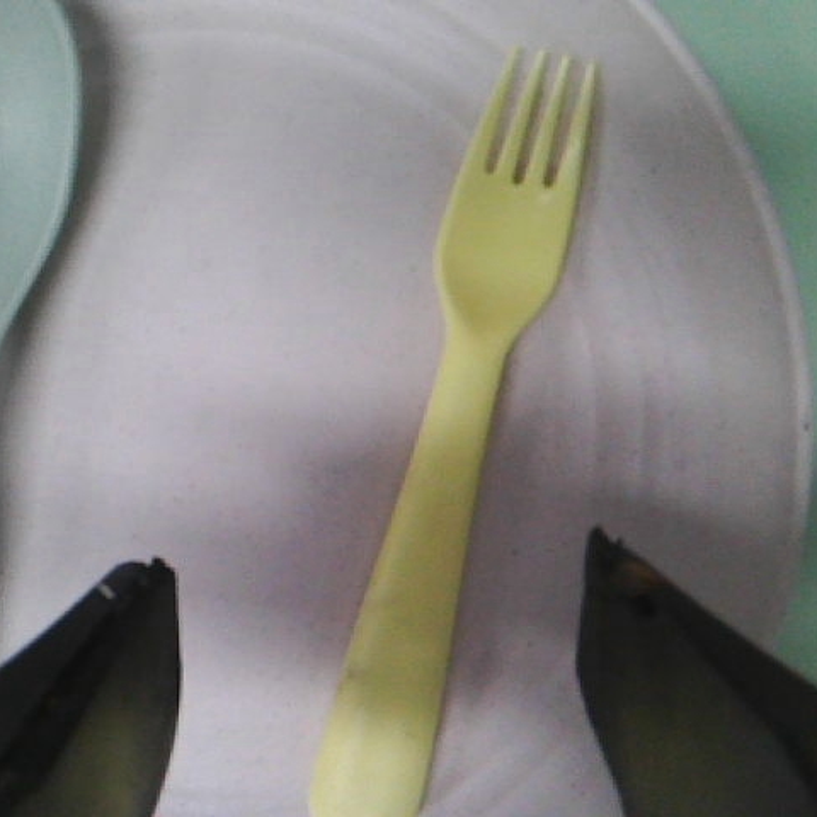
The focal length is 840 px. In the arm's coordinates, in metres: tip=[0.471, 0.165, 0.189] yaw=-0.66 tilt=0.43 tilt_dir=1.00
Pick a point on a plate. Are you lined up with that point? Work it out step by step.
Plate: at (230, 341)
Spot straight below the gripper: (388, 564)
Offset right in the image ≈ -0.033 m
Offset up in the image ≈ 0.046 m
Image right, in the arm's axes = (cos(yaw), sin(yaw)) = (cos(-0.66), sin(-0.66)) = (0.790, -0.613)
Image up, in the arm's axes = (-sin(yaw), cos(yaw)) = (0.613, 0.790)
Move = offset right × image right + offset up × image up = -0.033 × (0.790, -0.613) + 0.046 × (0.613, 0.790) = (0.002, 0.057) m
Target = tip + move = (0.471, 0.165) + (0.002, 0.057) = (0.473, 0.222) m
Length of the move = √(0.002² + 0.057²) = 0.057 m
Lined up (within 0.02 m)? 0.057 ≥ 0.02, so no
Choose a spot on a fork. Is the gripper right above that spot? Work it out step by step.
Fork: at (458, 450)
Spot straight below the gripper: (388, 564)
Offset right in the image ≈ 0.014 m
Offset up in the image ≈ 0.022 m
Image right, in the arm's axes = (cos(yaw), sin(yaw)) = (cos(-0.66), sin(-0.66)) = (0.790, -0.613)
Image up, in the arm's axes = (-sin(yaw), cos(yaw)) = (0.613, 0.790)
Move = offset right × image right + offset up × image up = 0.014 × (0.790, -0.613) + 0.022 × (0.613, 0.790) = (0.025, 0.009) m
Target = tip + move = (0.471, 0.165) + (0.025, 0.009) = (0.496, 0.174) m
Length of the move = √(0.025² + 0.009²) = 0.027 m
Lined up (within 0.02 m)? 0.027 ≥ 0.02, so no
